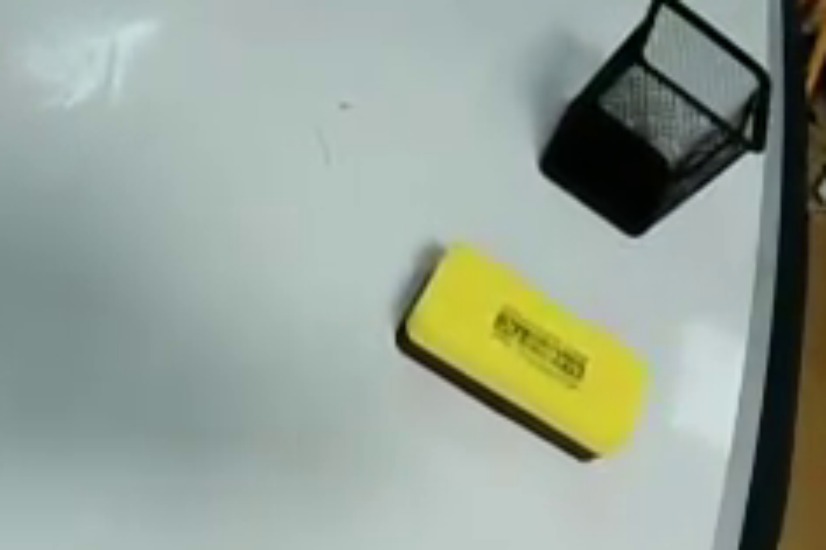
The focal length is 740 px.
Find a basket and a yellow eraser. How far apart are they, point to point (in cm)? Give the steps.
Basket: pixel (670, 110), depth ≈ 32.0 cm
Yellow eraser: pixel (484, 327), depth ≈ 30.7 cm
Offset in the image plane ≈ 13.5 cm
Depth offset = 32.0 - 30.7 = 1.3 cm
Total distance = √(offset in the image plane² + depth offset²) = √(13.5² + 1.3²) = 13.6 cm
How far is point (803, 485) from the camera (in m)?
1.467
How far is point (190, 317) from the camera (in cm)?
28.6
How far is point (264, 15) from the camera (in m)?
0.362
